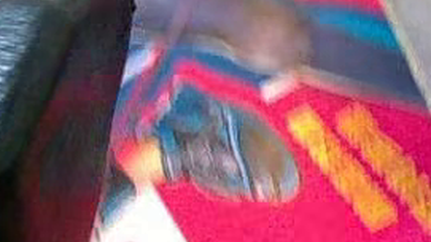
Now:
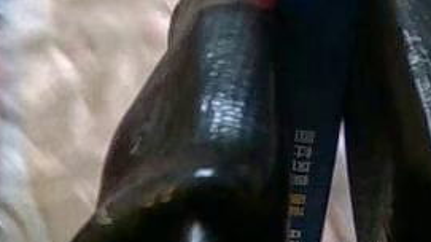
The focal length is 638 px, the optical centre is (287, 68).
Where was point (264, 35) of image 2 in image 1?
on the gripper
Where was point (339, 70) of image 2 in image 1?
moved
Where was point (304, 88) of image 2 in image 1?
moved
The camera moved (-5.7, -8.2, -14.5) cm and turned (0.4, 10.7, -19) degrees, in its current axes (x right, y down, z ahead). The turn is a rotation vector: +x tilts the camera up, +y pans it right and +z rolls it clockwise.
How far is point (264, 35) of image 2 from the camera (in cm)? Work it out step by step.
Match in image 1: it moves with the camera, so can't triangulate
Depth by eye ≈ 6.8 cm
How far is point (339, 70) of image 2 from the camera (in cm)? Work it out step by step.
Match in image 1: it moved, so can't triangulate
Depth by eye ≈ 7.8 cm
